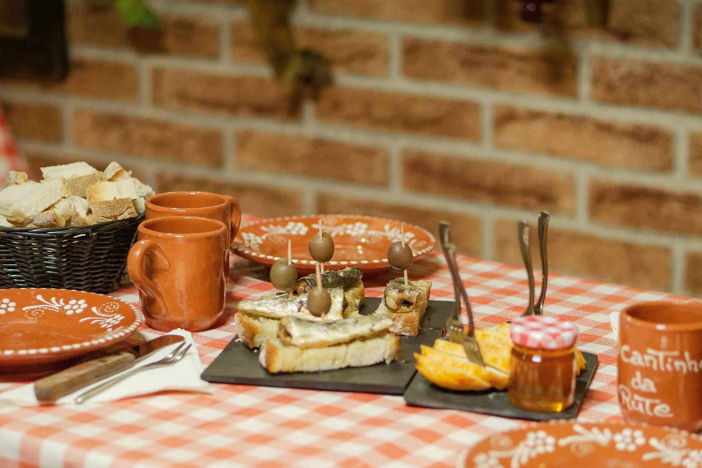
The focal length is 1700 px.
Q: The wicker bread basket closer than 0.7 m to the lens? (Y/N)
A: N
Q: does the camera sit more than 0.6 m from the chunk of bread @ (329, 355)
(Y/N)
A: Y
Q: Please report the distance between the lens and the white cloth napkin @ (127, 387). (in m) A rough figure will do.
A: approx. 1.4 m
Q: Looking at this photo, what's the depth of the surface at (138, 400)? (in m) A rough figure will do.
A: approx. 1.4 m
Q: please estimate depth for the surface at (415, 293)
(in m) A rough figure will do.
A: approx. 1.5 m
